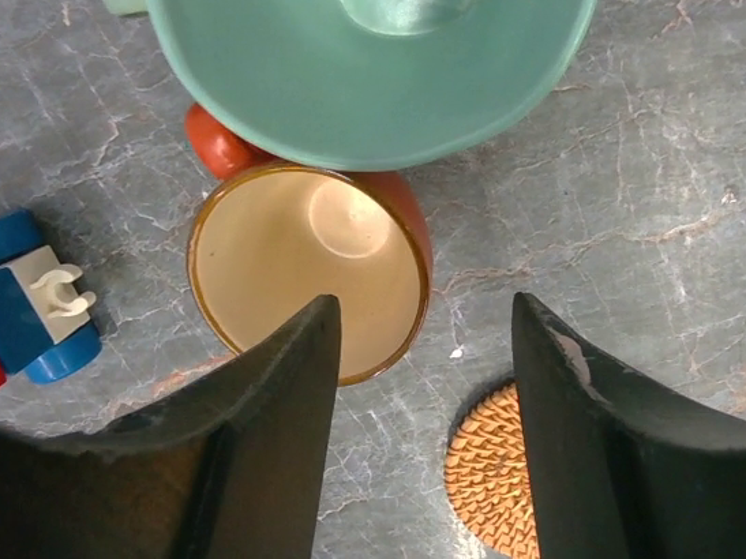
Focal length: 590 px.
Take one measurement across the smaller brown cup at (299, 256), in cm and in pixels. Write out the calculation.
True span: about 6.2 cm
Edges: (195, 220), (427, 300)
Span in the image = sqrt((427 - 195)^2 + (300 - 220)^2) = 245 px
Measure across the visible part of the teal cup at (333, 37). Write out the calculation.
True span: about 8.9 cm
Edges: (158, 37), (583, 37)
Span in the image = 583 - 158 = 425 px
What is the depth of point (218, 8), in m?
0.138
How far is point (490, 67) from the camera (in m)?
0.143
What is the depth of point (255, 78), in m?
0.142
